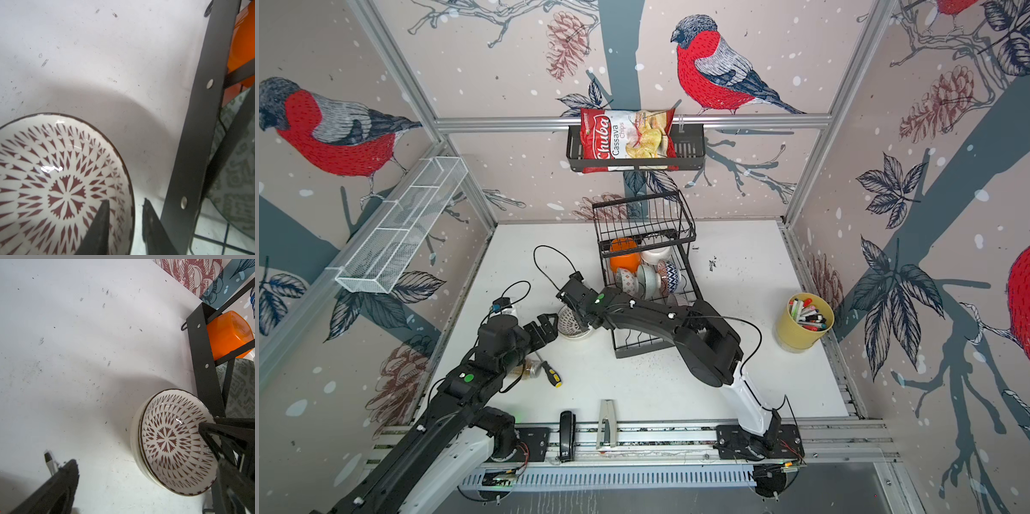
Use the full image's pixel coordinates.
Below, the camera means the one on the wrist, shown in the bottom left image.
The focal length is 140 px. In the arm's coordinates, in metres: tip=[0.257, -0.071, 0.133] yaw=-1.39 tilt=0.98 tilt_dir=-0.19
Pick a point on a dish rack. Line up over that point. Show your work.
Dish rack: pixel (202, 373)
Where the gripper would land: (101, 459)
Offset right in the picture ≈ 0.170 m
Offset up in the picture ≈ 0.142 m
Picture right, in the arm's axes = (cos(yaw), sin(yaw)) = (cos(-1.39), sin(-1.39)) = (0.180, -0.984)
Picture up, in the arm's axes = (-sin(yaw), cos(yaw)) = (0.984, 0.180)
Move = offset right × picture right + offset up × picture up = 0.170 × (0.180, -0.984) + 0.142 × (0.984, 0.180) = (0.170, -0.142) m
New position = tip + move = (0.257, -0.071) + (0.170, -0.142) = (0.427, -0.213) m
Distance to move = √(0.170² + (-0.142)²) = 0.222 m
Lined up already (within 0.02 m)? 0.222 ≥ 0.02, so no
